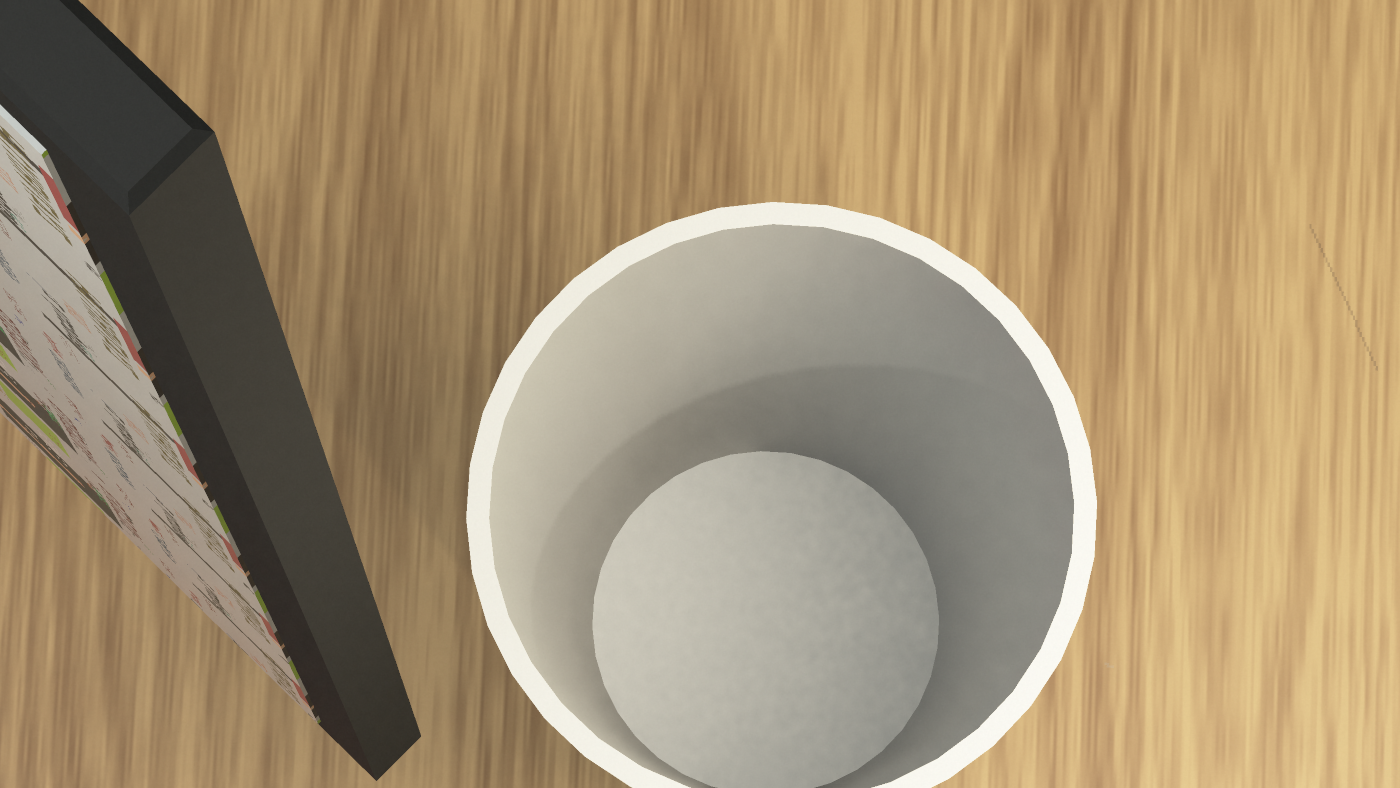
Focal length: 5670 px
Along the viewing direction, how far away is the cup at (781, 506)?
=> 853 millimetres
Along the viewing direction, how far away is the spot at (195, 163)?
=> 380 millimetres
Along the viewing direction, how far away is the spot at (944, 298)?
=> 758 millimetres
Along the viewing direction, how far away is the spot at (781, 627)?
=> 849 millimetres
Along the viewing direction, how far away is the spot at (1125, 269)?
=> 864 millimetres
